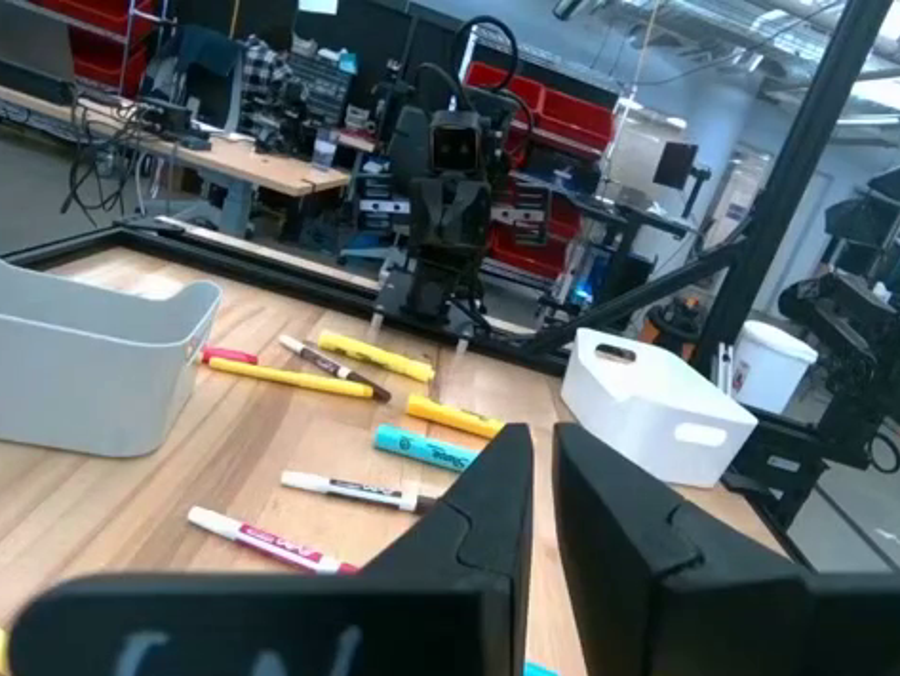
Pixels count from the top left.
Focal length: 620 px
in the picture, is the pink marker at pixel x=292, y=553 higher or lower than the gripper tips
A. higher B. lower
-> B.
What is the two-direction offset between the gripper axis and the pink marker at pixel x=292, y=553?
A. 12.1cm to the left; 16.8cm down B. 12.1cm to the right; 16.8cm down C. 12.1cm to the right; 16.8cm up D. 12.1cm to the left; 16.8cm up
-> A.
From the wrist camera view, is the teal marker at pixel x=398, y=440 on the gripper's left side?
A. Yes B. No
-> A.
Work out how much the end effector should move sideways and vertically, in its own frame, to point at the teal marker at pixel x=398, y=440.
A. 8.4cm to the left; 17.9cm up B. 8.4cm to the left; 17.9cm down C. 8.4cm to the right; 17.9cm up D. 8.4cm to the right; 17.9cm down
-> B.
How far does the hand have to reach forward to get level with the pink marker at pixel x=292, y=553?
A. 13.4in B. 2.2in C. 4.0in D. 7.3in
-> D.
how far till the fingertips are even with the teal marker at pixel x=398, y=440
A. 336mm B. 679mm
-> A.
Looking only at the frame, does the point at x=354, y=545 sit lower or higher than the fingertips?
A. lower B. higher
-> A.
